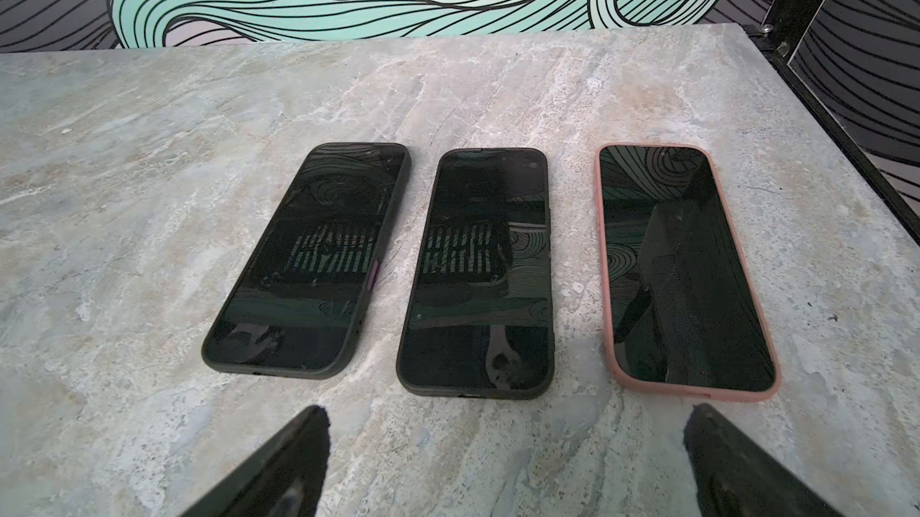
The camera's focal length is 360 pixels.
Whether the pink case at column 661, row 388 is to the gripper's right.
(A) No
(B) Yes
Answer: B
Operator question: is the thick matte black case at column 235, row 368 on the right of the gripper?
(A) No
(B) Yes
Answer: A
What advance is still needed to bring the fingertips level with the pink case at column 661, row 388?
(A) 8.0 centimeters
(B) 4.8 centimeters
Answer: B
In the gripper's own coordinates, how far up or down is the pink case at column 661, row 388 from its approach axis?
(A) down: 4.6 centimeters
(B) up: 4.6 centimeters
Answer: A
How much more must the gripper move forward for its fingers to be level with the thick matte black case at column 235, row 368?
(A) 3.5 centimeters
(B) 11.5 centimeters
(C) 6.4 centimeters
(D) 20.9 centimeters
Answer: C
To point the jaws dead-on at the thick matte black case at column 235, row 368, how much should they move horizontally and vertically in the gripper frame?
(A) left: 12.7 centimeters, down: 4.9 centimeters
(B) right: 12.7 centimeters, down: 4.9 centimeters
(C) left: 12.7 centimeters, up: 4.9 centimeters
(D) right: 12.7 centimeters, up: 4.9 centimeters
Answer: A
